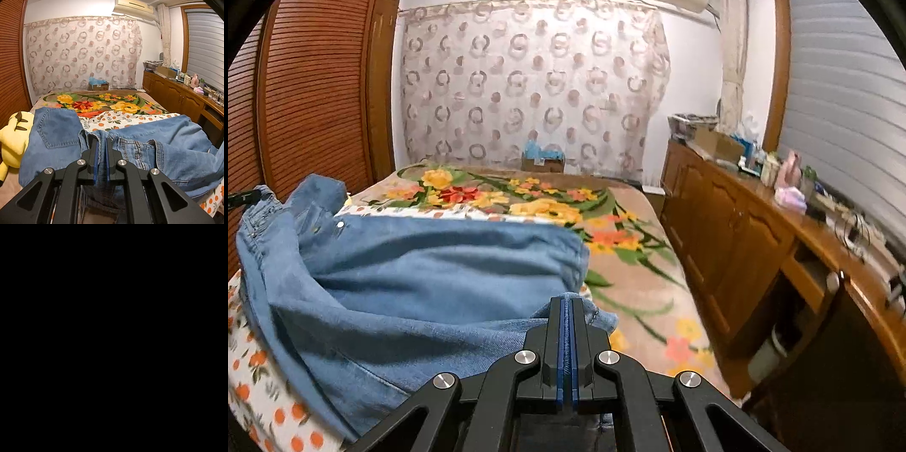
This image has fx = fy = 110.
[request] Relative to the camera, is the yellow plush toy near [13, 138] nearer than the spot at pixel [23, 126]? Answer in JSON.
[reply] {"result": true}
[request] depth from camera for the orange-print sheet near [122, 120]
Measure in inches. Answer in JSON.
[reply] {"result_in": 15.7}
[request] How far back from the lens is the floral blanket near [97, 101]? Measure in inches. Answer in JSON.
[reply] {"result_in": 43.0}
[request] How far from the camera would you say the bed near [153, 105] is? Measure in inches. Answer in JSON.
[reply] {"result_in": 44.9}
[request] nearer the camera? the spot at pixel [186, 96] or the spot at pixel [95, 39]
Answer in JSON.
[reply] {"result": "spot at pixel [186, 96]"}
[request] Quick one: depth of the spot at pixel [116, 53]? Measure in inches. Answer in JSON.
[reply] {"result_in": 69.6}
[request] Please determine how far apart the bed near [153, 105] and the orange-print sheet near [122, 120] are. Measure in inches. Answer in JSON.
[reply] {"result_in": 33.9}
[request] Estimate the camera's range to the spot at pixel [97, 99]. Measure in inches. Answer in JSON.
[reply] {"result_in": 44.9}
